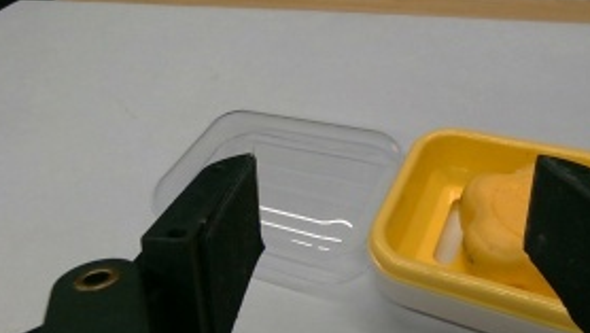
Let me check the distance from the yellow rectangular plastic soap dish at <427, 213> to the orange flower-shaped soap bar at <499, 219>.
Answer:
55 millimeters.
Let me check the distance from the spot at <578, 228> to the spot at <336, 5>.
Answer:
433 millimeters.
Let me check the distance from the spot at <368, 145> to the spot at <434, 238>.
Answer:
89 millimeters.
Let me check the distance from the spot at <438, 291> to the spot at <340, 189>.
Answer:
103 millimeters.
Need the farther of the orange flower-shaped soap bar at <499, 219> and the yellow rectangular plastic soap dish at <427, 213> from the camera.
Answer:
The yellow rectangular plastic soap dish.
